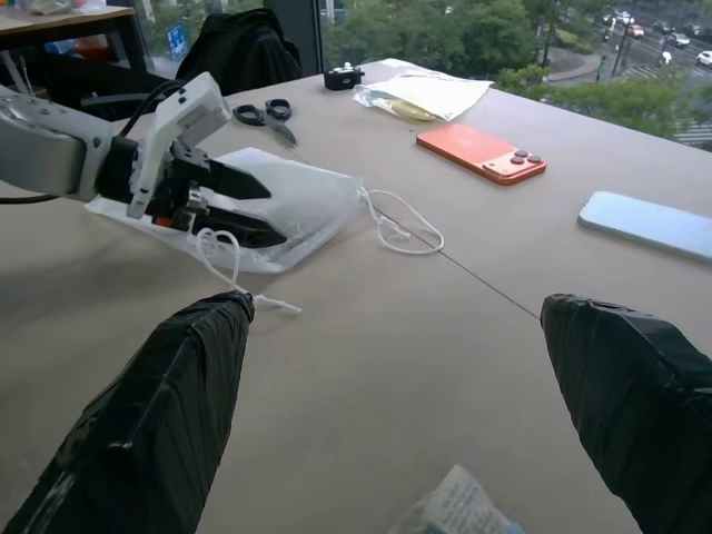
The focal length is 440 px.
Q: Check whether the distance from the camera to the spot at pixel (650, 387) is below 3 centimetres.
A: no
